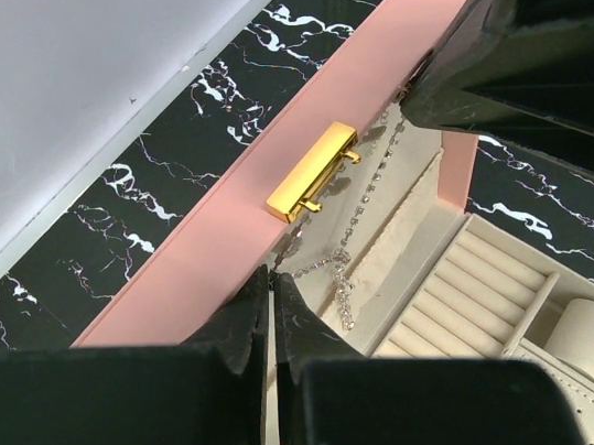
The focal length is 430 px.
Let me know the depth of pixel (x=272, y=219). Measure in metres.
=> Approx. 0.114 metres
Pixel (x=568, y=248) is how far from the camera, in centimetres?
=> Approx. 36.0 centimetres
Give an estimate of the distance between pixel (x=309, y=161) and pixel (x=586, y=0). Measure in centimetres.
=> Approx. 6.7 centimetres
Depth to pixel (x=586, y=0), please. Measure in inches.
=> Approx. 2.5 inches
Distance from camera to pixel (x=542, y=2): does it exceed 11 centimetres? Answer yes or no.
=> No
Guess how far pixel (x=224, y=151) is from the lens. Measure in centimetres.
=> Approx. 41.4 centimetres
